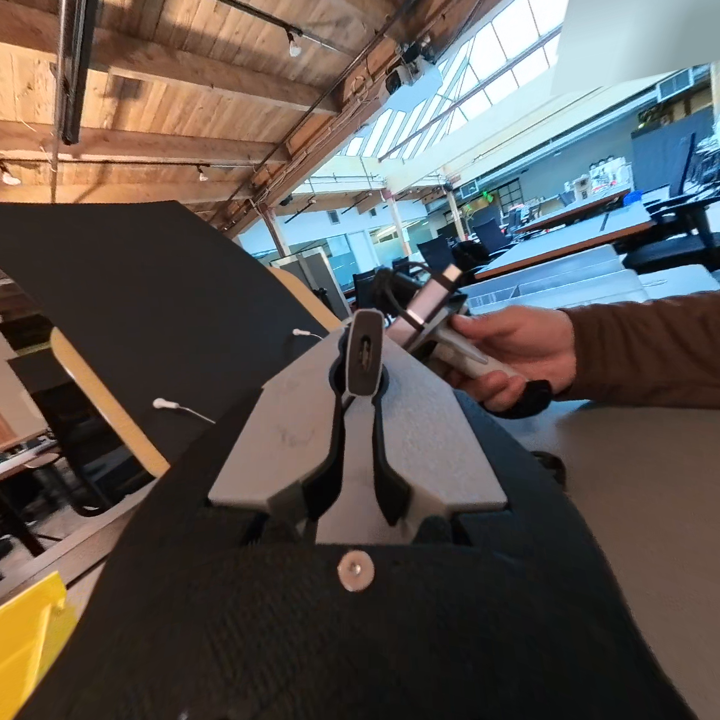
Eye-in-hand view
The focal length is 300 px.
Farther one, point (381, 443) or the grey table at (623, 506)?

grey table at (623, 506)

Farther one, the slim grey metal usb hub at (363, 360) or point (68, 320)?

point (68, 320)

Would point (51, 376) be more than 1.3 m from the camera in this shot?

Yes

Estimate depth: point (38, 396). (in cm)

121.8

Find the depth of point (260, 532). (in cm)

6.0

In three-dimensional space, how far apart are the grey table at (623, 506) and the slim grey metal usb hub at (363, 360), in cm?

22.1

